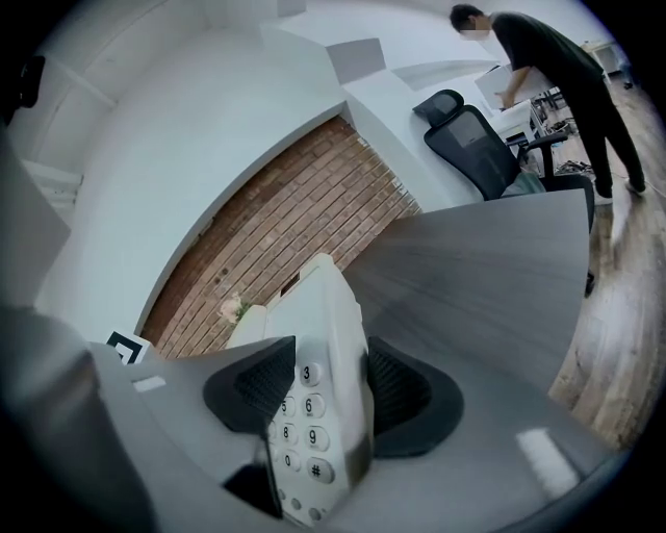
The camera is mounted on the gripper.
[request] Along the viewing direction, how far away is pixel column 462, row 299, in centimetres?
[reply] Estimated at 22.7 centimetres.
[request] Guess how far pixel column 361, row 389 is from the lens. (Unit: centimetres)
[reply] Depth: 7.6 centimetres.
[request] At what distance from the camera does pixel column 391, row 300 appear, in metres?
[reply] I'd estimate 0.380 metres.
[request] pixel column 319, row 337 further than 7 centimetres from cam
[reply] Yes
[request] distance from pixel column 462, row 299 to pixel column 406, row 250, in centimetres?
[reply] Looks like 29.7 centimetres.
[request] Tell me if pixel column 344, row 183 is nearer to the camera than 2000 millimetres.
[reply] Yes
